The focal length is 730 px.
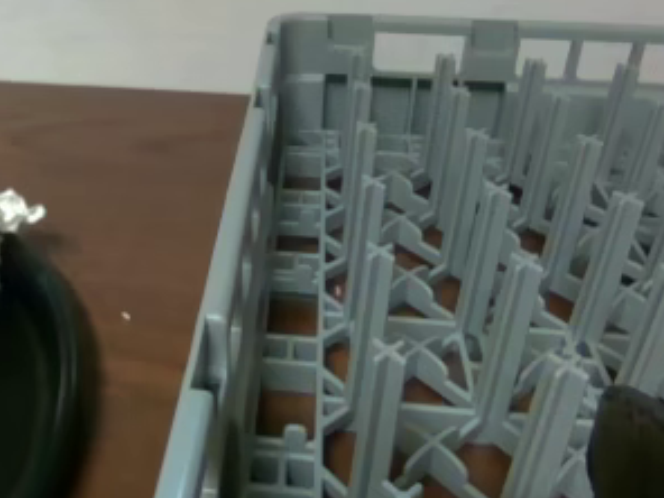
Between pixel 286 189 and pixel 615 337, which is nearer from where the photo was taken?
pixel 615 337

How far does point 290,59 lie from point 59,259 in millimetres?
207

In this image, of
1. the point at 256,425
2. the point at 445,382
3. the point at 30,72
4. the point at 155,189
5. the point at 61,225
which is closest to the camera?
the point at 256,425

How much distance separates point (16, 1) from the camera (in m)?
0.57

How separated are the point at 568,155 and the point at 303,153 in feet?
0.56

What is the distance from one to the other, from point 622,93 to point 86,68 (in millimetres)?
416

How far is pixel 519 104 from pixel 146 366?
29.4 cm

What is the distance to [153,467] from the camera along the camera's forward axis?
0.30 m

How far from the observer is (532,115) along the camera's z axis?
0.49 m

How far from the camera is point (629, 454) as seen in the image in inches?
3.55

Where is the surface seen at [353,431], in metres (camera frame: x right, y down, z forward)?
(0.007, 0.075, 0.314)

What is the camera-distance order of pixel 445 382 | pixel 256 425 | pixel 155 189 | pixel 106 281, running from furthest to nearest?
1. pixel 155 189
2. pixel 106 281
3. pixel 445 382
4. pixel 256 425

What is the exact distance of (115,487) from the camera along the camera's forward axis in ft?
0.95

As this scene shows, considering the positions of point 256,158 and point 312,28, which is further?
point 312,28

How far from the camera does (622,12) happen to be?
0.57m

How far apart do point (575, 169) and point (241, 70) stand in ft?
1.00

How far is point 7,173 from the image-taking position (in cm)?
48.0

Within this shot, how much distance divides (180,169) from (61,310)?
18.0 cm

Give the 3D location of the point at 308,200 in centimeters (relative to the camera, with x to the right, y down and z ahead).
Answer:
(-1.6, -3.0, 45.3)

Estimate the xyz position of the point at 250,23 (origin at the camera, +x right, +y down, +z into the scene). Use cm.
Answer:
(-6.7, -18.4, 58.1)

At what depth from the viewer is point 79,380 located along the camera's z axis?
323 mm

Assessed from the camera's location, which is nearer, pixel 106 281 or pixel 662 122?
pixel 106 281

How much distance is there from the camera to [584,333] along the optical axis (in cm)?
36.2
